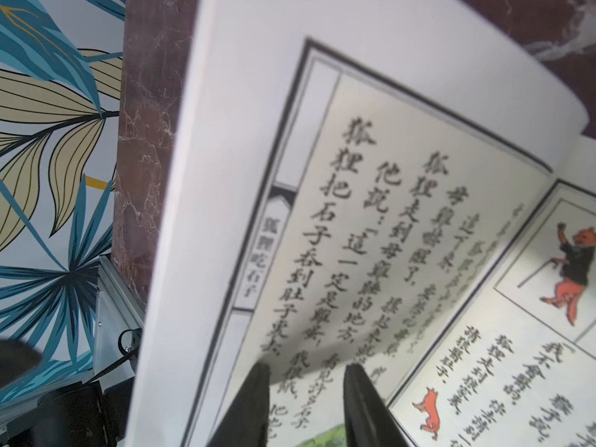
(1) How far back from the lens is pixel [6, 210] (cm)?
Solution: 45.8
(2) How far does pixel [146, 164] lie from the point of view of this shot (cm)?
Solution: 41.0
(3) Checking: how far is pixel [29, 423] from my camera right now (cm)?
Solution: 30.1
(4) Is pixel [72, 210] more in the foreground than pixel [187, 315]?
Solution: No.
